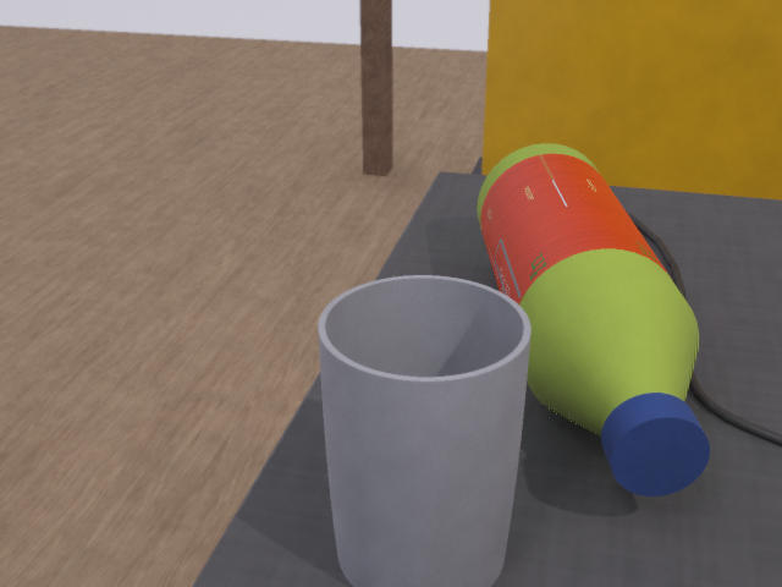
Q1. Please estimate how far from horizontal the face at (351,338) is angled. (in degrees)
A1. approximately 89 deg

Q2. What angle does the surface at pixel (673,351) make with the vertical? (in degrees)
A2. approximately 43 deg

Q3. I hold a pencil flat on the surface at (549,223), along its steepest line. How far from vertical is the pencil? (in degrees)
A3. approximately 63 deg

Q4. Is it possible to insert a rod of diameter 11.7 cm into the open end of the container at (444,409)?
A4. no

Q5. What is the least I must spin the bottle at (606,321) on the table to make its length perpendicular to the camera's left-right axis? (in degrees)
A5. approximately 2 deg

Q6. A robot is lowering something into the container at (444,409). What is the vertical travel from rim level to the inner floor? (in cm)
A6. approximately 7.8 cm

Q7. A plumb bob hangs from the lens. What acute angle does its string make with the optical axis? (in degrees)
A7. approximately 62 deg

